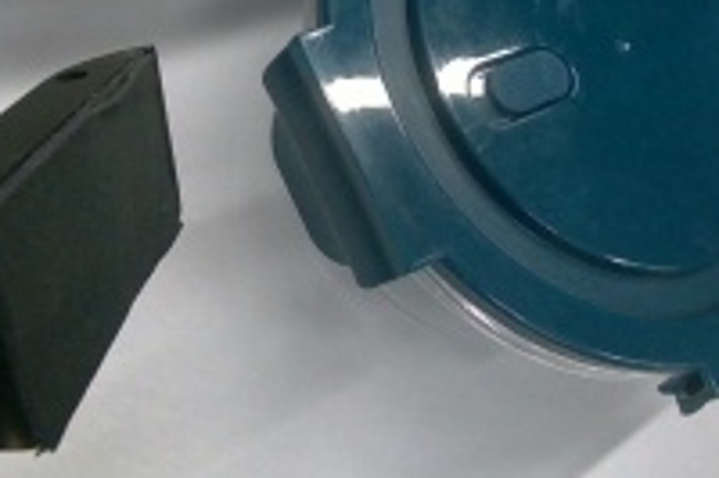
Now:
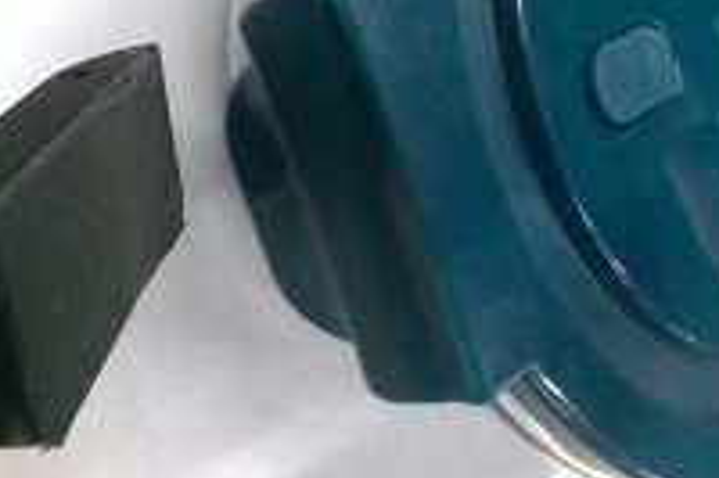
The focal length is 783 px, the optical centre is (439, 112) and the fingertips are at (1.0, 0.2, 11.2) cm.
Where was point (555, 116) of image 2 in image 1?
[460, 110]
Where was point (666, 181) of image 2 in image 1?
[564, 147]
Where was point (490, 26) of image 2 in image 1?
[408, 61]
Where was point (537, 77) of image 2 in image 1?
[444, 87]
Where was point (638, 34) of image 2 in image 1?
[531, 55]
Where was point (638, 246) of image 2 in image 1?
[539, 182]
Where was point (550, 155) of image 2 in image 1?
[459, 134]
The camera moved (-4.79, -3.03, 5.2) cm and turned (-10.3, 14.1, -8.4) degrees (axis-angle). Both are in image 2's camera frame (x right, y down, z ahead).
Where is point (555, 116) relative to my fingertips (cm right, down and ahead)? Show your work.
In image 1: (460, 110)
Lens distortion: small
Without the rotation = (460, 110) rotated by (10.3, -14.1, 8.4) degrees = (274, -46)
Disparity in x = 274 - 555 = -281 px
Pixels from centre = 274 - 439 = -165 px
Depth = (focal length × move right - pixels from centre × move ahead) / disparity = (783 × (-4.79) - (-165) × 5.2) / (-281) = (-3750.57 - (-858)) / (-281) = -2892.57 / (-281) = 10.3 cm
Right of the camera = (x - centre x) × depth / focal length = (555 - 439) × 10.3 / 783 = 1.5 cm
Down from the camera = (y - centre y) × depth / focal length = (116 - 112) × 10.3 / 783 = 0.1 cm
Offset = (right, down, depth) - fingertips = (1.5, 0.1, 10.3) - (1.0, 0.2, 11.2) = (0.5, -0.1, -0.9) cm
Between the fingers? yes
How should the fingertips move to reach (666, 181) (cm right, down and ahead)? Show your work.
In image 1: (564, 147)
Lens distortion: small
Without the rotation = (564, 147) rotated by (10.3, -14.1, 8.4) degrees = (374, 9)
Disparity in x = 374 - 666 = -292 px
Pixels from centre = 374 - 439 = -65 px
Depth = (focal length × move right - pixels from centre × move ahead) / disparity = (783 × (-4.79) - (-65) × 5.2) / (-292) = (-3750.57 - (-338)) / (-292) = -3412.57 / (-292) = 11.7 cm
Right of the camera = (x - centre x) × depth / focal length = (666 - 439) × 11.7 / 783 = 3.4 cm
Down from the camera = (y - centre y) × depth / focal length = (181 - 112) × 11.7 / 783 = 1.0 cm
Offset = (right, down, depth) - fingertips = (3.4, 1.0, 11.7) - (1.0, 0.2, 11.2) = (2.4, 0.8, 0.5) cm
Between the fingers? maybe
